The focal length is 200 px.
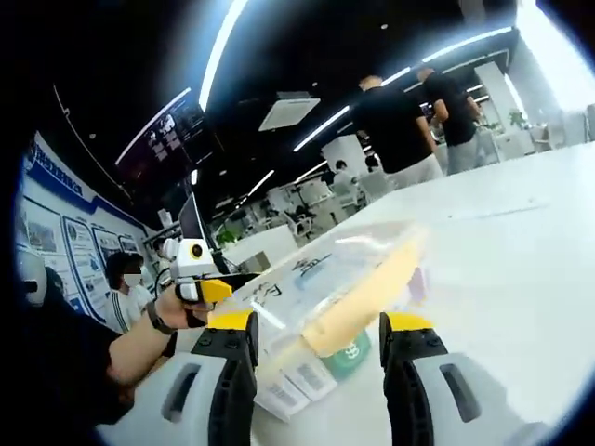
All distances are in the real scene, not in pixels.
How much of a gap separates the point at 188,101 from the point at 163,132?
176mm

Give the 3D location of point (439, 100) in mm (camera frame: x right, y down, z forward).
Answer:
(915, -931, 1023)

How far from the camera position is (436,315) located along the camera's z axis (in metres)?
0.163

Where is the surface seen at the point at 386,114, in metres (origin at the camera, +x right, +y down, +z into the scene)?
(0.442, -0.700, 1.035)

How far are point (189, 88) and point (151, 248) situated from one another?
14.441 feet

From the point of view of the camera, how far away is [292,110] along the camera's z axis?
2.829 meters

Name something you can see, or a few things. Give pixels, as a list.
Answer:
- clear lidded storage box [324, 297]

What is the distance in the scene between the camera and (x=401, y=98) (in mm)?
972

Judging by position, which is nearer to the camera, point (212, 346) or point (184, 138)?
point (212, 346)

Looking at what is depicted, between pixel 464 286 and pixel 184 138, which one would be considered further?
pixel 184 138

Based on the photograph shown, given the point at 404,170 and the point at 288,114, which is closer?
the point at 404,170

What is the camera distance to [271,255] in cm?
201.6

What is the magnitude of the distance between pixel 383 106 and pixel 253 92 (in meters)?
2.168

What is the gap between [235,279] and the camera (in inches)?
12.04

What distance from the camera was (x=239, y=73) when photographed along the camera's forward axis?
1776 millimetres

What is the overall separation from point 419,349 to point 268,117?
11.112ft

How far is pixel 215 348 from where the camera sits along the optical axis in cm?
6.2

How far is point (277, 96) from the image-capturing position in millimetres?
2455
